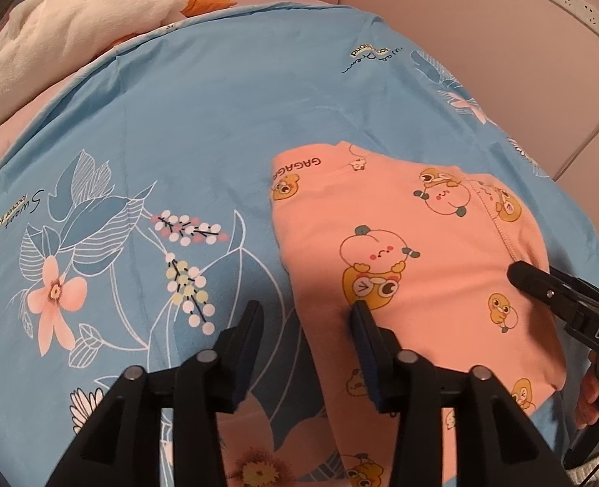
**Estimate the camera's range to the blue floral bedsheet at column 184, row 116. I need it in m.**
about 0.234 meters

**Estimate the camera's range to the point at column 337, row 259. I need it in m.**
about 0.130 meters

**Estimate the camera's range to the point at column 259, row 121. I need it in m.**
about 0.235 meters

